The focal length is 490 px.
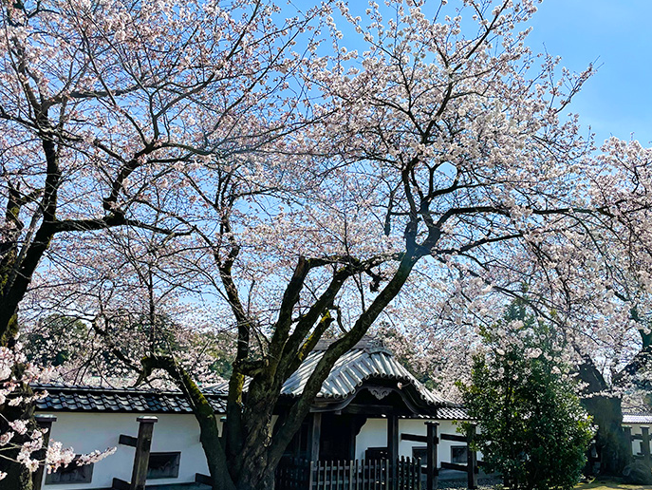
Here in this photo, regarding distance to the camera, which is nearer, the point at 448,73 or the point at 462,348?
the point at 448,73

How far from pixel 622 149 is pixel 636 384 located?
17212 millimetres

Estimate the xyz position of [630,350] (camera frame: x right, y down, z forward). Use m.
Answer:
(10.53, 3.65, 17.10)

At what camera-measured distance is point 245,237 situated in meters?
8.34

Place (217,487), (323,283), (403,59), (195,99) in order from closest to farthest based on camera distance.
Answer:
(195,99)
(403,59)
(217,487)
(323,283)

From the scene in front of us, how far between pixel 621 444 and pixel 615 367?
2.80m

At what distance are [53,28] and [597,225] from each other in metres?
7.67

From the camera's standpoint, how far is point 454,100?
7.36 m

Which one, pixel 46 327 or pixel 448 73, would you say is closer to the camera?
pixel 448 73

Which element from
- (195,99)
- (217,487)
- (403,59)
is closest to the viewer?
(195,99)

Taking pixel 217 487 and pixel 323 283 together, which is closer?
pixel 217 487

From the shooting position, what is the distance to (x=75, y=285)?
26.8 ft

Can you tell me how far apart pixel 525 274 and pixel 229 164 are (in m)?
6.05

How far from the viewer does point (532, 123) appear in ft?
25.2

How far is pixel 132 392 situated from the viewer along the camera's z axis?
9887 mm

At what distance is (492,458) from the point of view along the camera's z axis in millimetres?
9859

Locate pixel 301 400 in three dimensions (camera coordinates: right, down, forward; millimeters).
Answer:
(-441, 2773, 8859)

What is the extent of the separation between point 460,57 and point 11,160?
6093mm

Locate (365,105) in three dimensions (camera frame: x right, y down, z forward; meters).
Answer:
(0.58, -2.04, 7.21)

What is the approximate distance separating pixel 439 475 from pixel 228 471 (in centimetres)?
852

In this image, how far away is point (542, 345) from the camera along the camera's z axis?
1022 centimetres

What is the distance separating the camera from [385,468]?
426 inches

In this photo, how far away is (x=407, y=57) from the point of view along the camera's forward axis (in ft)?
22.8
